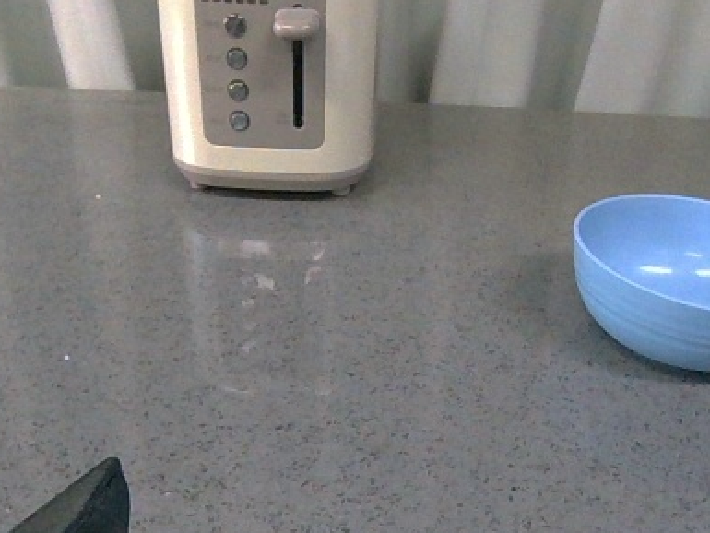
**Question:** Need depth of the spot at <238, 500> from the camera. Report lengths in inches.
**Answer:** 11.4 inches

**Question:** Need depth of the spot at <41, 98> from the camera. Report lengths in inches.
**Answer:** 30.6 inches

**Question:** Need depth of the spot at <615, 163> from the camera. Report lengths in inches.
**Answer:** 26.4 inches

**Question:** Need depth of the spot at <111, 225> from the camera. Report lengths in inches.
**Answer:** 20.1 inches

**Question:** Need depth of the spot at <82, 153> from the camera. Report lengths in inches.
**Answer:** 25.0 inches

